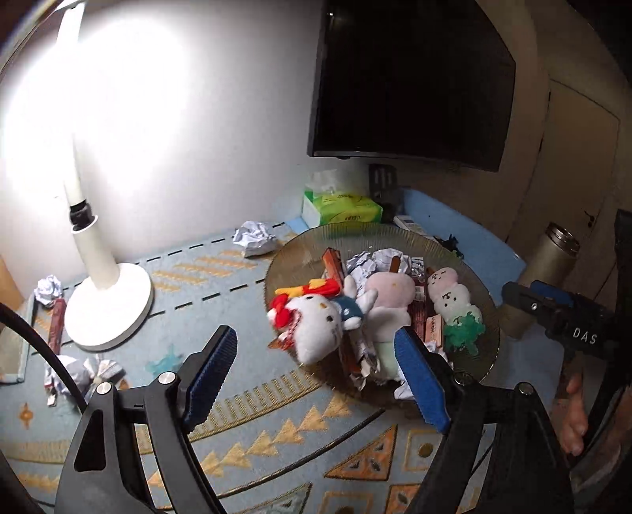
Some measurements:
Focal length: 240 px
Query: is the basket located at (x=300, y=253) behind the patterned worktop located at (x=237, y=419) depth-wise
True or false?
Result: true
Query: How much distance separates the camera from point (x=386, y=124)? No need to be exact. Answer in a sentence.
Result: The camera is separated from point (x=386, y=124) by 13in.
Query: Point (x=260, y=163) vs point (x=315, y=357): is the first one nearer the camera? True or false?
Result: false
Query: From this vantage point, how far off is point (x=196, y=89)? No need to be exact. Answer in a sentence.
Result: The distance between the lens and point (x=196, y=89) is 10in.
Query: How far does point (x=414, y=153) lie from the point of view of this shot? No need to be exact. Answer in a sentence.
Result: The camera depth at point (x=414, y=153) is 16in.
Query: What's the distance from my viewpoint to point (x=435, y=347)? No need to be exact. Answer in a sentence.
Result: Point (x=435, y=347) is at a depth of 8in.
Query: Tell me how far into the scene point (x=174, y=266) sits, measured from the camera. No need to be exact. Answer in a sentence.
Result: Point (x=174, y=266) has a depth from the camera of 13in.
